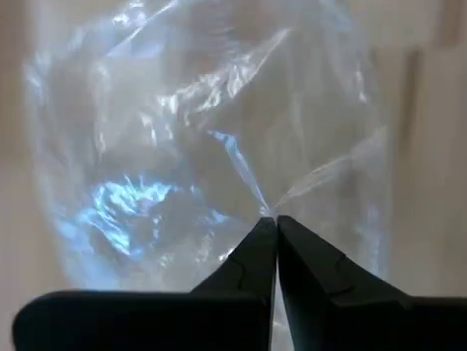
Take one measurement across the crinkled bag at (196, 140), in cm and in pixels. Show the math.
Actual size: about 19.6 cm
Edges: (35, 155), (384, 123)
Size in the image = sqrt((384 - 35)^2 + (155 - 123)^2) = 350 px
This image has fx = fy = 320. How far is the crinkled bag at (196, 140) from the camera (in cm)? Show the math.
Distance = focal length * actual size / size in the image = 320 * 19.6 / 350 = 17.9 cm
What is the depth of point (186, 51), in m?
0.170
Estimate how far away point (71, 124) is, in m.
0.186
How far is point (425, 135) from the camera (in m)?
0.133
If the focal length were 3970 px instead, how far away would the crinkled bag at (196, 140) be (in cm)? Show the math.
Distance = focal length * actual size / size in the image = 3970 * 19.6 / 350 = 222.3 cm
